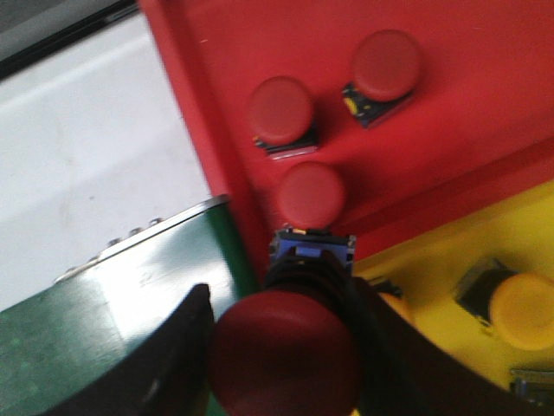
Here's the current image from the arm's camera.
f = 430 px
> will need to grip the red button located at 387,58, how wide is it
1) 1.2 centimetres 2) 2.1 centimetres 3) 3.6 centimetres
3
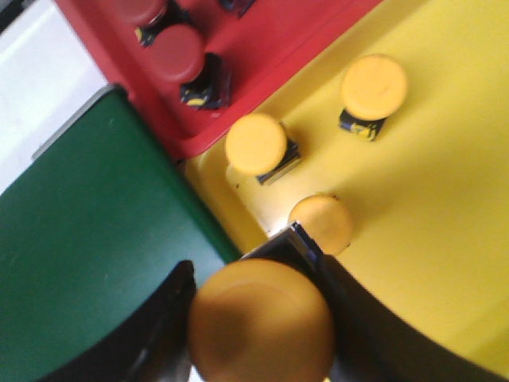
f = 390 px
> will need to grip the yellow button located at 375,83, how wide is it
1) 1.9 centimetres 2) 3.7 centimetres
2
